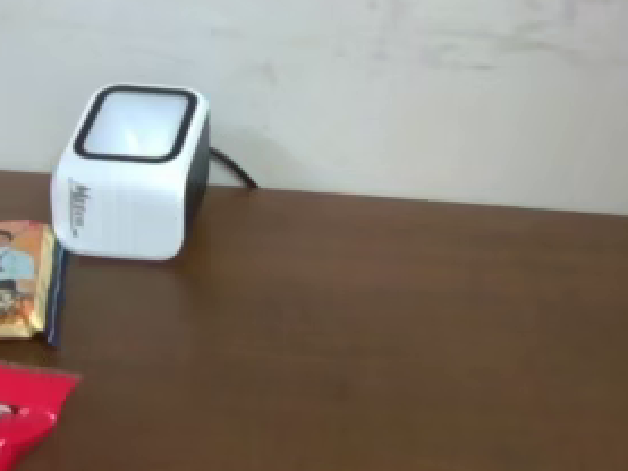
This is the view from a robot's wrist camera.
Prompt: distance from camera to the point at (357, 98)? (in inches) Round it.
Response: 24 in

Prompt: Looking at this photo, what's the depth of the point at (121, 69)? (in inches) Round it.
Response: 24 in

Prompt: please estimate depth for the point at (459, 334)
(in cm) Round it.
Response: 44 cm

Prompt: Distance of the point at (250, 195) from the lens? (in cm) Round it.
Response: 63 cm

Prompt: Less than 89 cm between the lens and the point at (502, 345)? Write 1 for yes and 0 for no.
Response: 1

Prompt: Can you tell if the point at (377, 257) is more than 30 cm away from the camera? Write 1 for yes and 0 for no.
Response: 1

